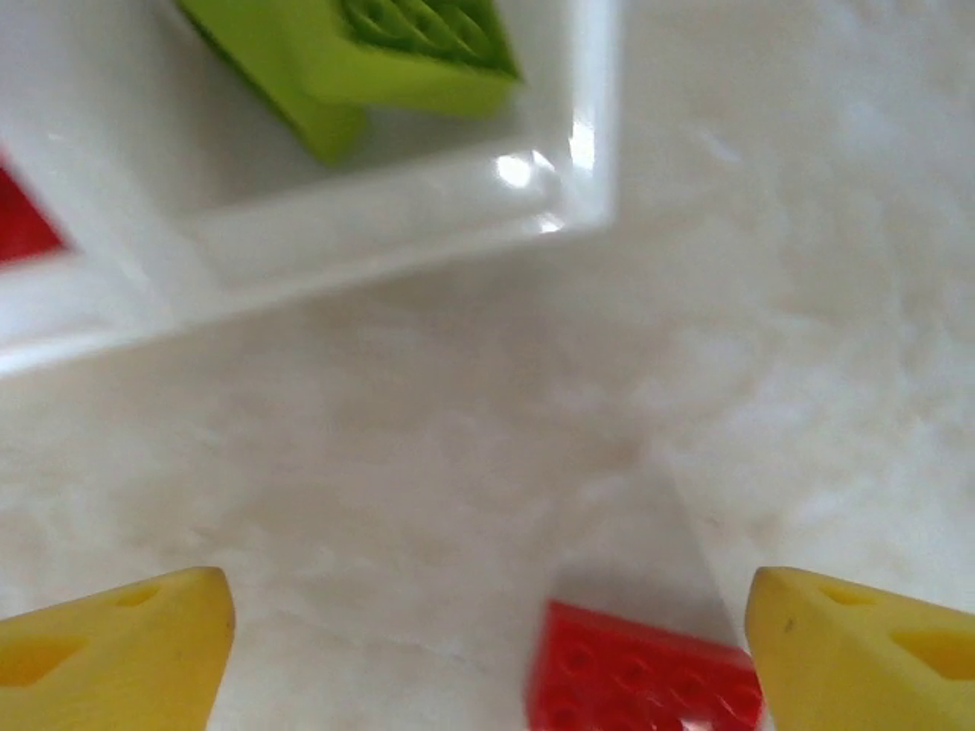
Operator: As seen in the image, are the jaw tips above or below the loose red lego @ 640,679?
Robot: Above.
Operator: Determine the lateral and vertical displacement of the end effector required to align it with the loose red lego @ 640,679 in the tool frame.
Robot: 4.1 cm to the right / 7.4 cm down.
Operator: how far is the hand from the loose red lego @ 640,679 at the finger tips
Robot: 9.5 cm.
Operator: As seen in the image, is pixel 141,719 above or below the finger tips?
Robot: Below.
